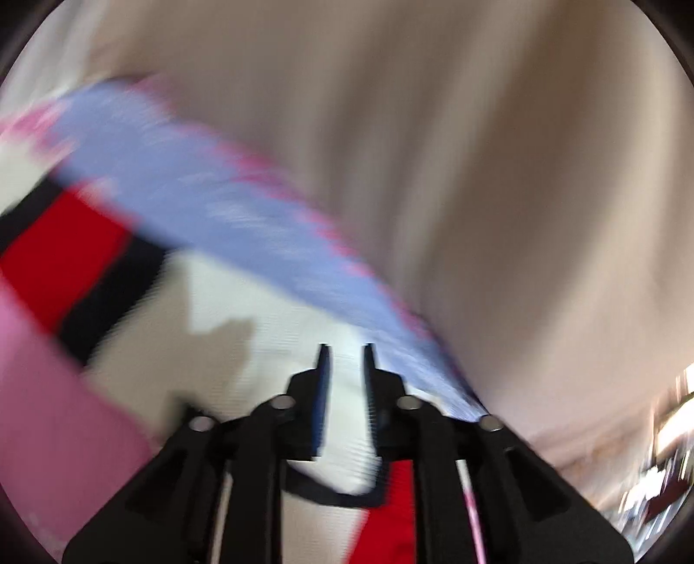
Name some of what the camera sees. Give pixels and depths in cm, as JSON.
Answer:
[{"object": "white knit", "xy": [243, 346], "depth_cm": 25.0}]

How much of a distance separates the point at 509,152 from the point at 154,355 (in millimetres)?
405

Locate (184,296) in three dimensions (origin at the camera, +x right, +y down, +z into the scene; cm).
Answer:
(-16.3, 1.3, 22.8)

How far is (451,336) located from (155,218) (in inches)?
18.85

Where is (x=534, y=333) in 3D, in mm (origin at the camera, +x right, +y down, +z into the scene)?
(265, 71, 310)

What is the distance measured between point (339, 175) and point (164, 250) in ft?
0.853

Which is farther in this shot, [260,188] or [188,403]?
[260,188]

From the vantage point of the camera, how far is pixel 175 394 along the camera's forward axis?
179 millimetres

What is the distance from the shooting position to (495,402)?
1.524ft

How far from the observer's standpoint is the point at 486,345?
0.381 metres

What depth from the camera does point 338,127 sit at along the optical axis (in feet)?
1.030

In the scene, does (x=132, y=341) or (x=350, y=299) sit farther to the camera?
(x=350, y=299)

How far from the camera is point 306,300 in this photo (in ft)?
1.159

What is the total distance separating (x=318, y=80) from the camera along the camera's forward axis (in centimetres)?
26.3

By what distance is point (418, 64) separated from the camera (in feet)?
0.686

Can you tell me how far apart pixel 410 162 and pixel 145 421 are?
38.0cm

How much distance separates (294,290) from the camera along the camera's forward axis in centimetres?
34.7

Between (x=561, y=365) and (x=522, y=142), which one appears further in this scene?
(x=561, y=365)
